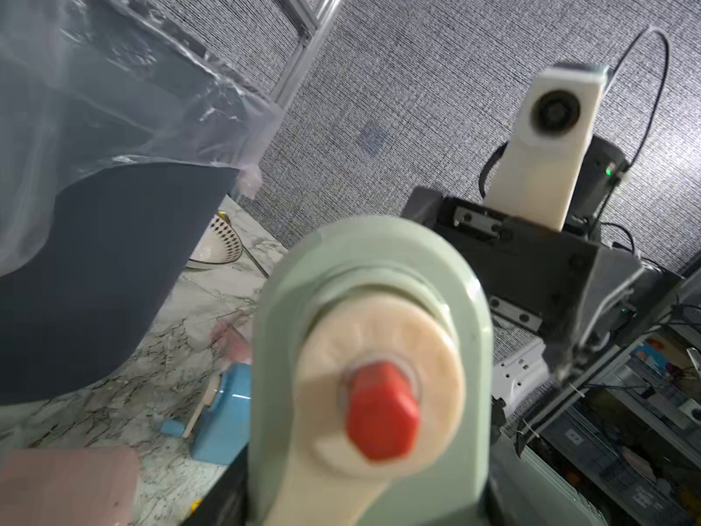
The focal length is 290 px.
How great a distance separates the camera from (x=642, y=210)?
1.961 ft

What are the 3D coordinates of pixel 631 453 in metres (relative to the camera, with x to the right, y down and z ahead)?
(1.468, 0.931, 1.467)

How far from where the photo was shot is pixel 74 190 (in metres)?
0.149

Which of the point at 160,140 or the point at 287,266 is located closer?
the point at 287,266

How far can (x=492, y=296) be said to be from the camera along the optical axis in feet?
0.624

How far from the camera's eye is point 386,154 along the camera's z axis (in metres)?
0.747

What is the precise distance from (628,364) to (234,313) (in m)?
0.800

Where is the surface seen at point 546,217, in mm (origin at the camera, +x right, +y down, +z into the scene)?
(116, -25, 169)

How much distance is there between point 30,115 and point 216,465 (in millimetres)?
161

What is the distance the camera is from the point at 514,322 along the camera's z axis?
185 mm

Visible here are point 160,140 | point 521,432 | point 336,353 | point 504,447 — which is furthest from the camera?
point 521,432

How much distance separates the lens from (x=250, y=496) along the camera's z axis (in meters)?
0.071

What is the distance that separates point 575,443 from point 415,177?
160.6 centimetres

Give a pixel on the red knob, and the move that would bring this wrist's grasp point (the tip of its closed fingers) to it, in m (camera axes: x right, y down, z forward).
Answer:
(379,424), offset (0.002, -0.025, -0.042)

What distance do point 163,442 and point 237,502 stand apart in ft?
0.867

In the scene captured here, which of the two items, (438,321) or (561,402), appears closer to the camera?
(438,321)

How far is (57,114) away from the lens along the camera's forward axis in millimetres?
135

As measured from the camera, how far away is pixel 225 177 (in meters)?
0.203
